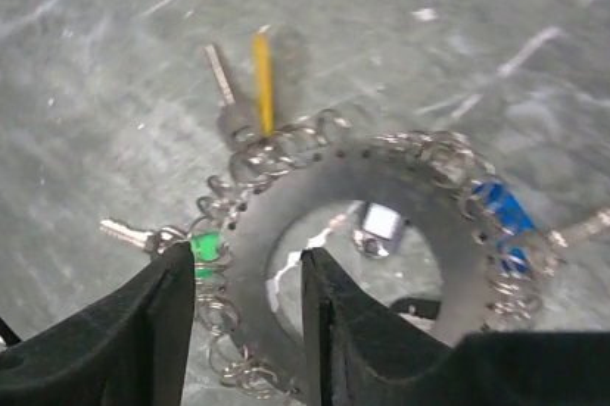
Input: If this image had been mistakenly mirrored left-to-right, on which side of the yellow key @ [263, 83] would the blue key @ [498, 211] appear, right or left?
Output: left
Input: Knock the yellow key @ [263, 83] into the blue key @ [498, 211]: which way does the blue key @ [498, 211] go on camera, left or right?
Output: right
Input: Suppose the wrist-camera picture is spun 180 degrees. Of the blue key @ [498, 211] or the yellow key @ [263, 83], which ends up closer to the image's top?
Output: the blue key
